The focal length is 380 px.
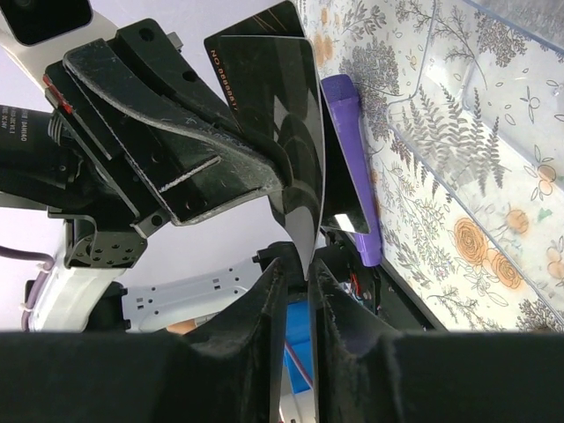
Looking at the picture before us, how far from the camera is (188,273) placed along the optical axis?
0.902 meters

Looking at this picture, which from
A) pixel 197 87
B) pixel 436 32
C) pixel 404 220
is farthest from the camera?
pixel 404 220

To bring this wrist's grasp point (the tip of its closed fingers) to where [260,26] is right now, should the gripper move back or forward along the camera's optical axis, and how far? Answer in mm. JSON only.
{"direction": "back", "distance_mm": 27}

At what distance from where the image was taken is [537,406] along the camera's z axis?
0.094 ft

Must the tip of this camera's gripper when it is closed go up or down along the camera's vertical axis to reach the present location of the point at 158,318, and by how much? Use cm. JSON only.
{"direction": "down", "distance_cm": 12.2}

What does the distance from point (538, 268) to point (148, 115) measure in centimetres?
24.9

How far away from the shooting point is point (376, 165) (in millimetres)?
441

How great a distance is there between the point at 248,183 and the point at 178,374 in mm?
141

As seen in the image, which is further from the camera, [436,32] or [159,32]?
[436,32]

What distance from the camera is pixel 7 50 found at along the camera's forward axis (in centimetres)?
19.6

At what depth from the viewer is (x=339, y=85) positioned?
1.414 ft

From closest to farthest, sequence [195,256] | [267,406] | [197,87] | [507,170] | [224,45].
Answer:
1. [267,406]
2. [224,45]
3. [197,87]
4. [507,170]
5. [195,256]

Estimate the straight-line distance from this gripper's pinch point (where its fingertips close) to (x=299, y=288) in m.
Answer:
0.406

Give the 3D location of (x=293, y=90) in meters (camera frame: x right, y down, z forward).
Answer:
(0.004, -0.040, 0.128)

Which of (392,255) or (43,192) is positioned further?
(392,255)

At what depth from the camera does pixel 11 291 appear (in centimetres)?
82.1

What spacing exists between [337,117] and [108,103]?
0.959ft

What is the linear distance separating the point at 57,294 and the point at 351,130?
0.358 meters

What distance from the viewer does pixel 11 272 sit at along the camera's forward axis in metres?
0.800

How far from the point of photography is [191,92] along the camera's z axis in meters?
0.188

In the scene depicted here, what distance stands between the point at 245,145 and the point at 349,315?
9.6 cm

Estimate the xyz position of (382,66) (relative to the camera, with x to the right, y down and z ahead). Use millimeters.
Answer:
(100, -145, 376)

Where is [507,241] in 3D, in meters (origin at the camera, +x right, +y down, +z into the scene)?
(0.159, 0.021, 0.260)

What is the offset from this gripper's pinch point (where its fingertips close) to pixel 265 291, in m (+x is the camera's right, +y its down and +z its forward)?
(-0.010, 0.002, -0.044)

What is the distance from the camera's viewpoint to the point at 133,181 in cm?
21.6

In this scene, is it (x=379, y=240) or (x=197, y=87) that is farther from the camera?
(x=379, y=240)

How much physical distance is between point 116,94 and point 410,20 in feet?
0.818
